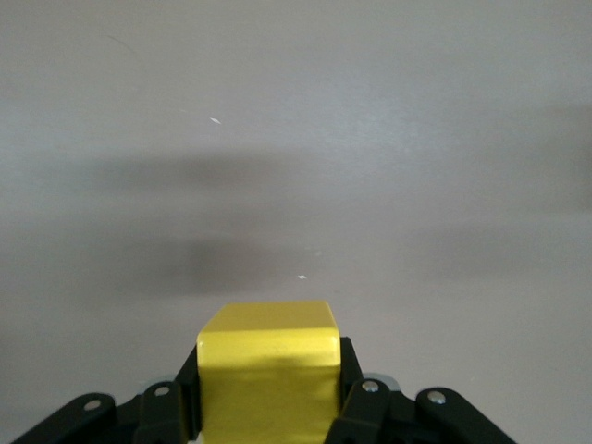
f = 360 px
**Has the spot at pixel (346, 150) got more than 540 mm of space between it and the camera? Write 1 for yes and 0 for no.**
0

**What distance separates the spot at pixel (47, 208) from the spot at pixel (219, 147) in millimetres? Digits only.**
179

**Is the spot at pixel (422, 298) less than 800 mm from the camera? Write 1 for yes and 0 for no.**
1

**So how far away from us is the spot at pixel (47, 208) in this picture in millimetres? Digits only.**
344

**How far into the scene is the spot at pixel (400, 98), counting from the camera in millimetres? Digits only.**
333

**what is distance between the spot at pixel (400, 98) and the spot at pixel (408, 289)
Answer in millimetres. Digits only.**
190

